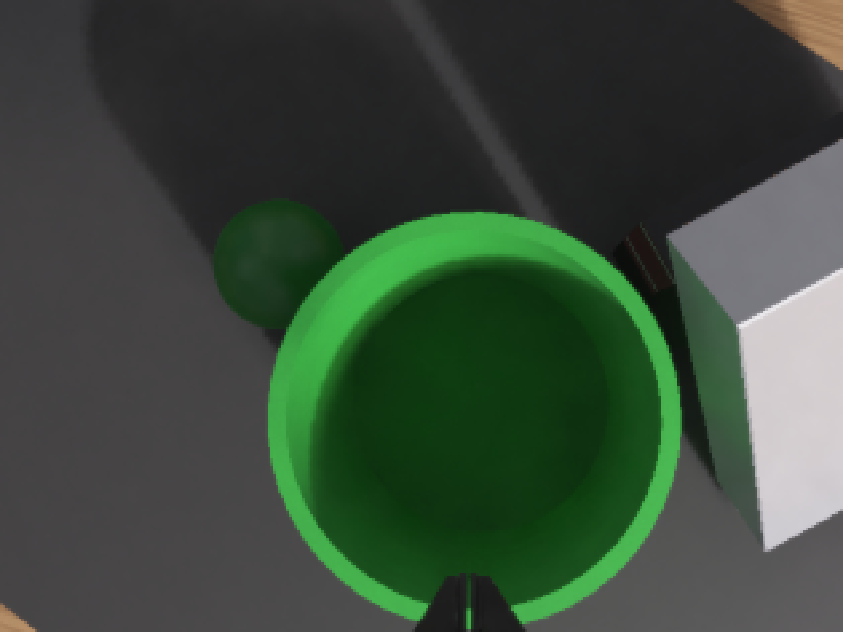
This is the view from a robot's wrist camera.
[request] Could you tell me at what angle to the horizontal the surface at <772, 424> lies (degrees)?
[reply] ~57 degrees.
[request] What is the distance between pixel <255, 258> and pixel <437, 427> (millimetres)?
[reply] ~80 mm.
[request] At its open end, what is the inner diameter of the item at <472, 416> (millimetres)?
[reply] ~86 mm.
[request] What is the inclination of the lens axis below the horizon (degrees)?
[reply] ~84 degrees.
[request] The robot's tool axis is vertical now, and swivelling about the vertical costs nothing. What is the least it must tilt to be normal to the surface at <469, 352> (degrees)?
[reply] ~0 degrees.
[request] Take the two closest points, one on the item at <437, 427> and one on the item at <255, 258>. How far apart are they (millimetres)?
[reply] ~10 mm.
